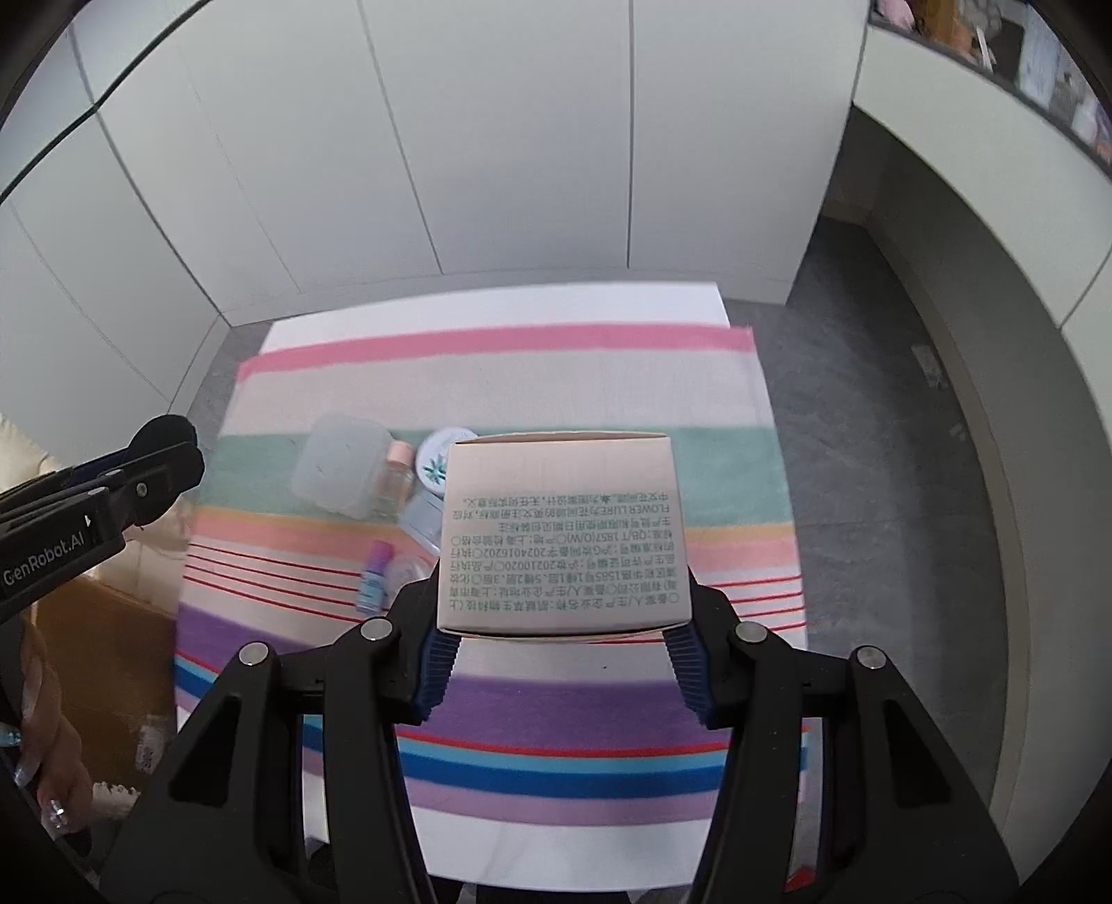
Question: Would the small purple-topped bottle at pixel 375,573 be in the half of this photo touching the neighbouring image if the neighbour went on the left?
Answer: yes

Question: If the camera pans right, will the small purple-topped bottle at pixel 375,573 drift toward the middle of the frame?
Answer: no

